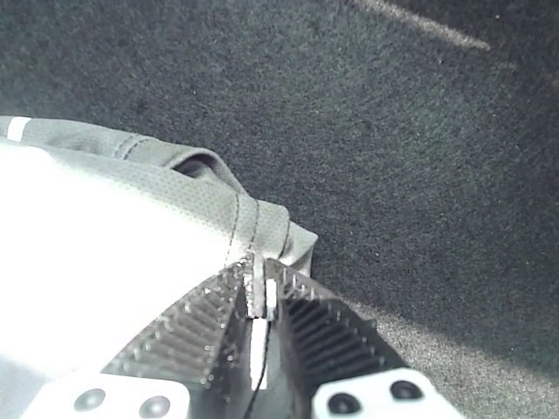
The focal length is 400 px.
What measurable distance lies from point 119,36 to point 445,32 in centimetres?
11.6

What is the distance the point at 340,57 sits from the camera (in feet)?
0.46

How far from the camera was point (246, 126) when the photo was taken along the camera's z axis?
14.7 cm

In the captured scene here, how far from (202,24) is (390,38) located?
0.220 ft

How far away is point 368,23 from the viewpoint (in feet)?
0.46

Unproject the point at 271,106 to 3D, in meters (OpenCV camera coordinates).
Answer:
(-0.002, -0.036, 0.146)

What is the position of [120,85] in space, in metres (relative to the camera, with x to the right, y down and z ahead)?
(-0.057, -0.044, 0.148)

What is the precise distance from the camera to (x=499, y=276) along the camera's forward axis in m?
0.15

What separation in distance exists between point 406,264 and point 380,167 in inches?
1.53

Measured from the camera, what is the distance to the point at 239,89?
146 millimetres

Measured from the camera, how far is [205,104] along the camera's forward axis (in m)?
0.15

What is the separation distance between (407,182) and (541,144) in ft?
0.16

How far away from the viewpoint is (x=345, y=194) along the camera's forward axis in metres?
0.15

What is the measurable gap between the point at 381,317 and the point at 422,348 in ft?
0.07

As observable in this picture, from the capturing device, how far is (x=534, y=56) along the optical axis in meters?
0.14

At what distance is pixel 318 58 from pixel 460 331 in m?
0.12

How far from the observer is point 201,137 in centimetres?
14.9

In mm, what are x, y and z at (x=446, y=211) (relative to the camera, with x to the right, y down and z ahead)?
(63, 3, 147)
